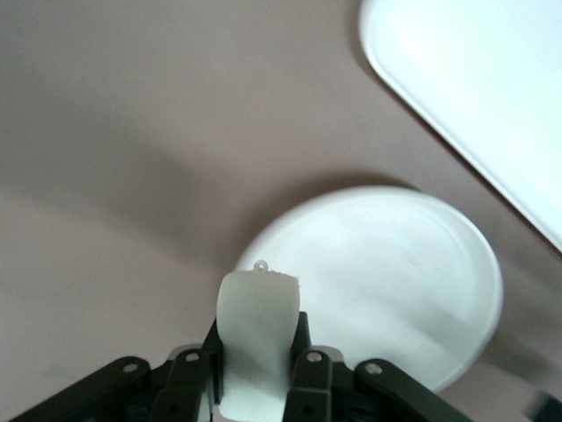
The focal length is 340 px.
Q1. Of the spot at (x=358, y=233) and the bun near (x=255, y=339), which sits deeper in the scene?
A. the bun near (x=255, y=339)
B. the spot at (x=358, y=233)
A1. B.

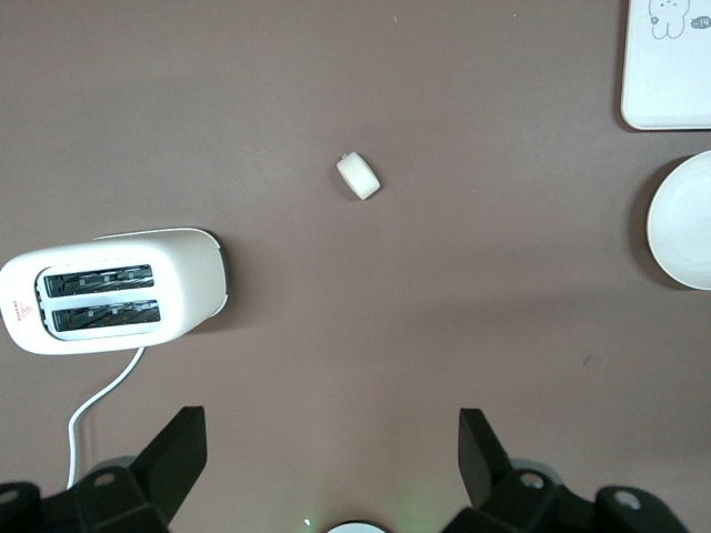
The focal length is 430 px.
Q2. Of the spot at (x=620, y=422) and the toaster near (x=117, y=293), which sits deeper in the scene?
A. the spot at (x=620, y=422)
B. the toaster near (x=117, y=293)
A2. A.

